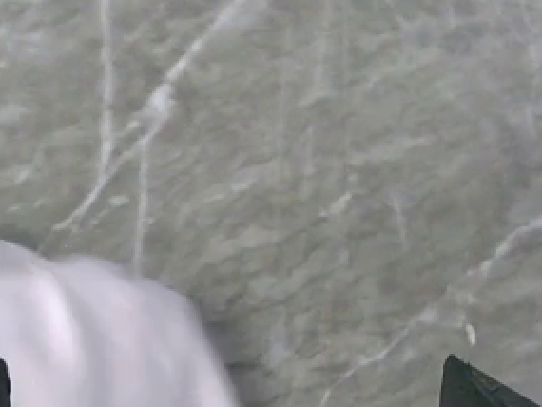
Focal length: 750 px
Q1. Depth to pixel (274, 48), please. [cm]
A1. It's 38.8 centimeters away.

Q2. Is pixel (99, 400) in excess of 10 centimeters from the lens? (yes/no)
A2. yes

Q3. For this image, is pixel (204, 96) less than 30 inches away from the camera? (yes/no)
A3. yes

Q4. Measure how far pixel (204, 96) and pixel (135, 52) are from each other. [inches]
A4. Looks like 1.7 inches.

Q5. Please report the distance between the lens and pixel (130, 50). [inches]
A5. It's roughly 15.4 inches from the lens.

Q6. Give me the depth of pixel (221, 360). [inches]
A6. 13.1 inches, roughly.

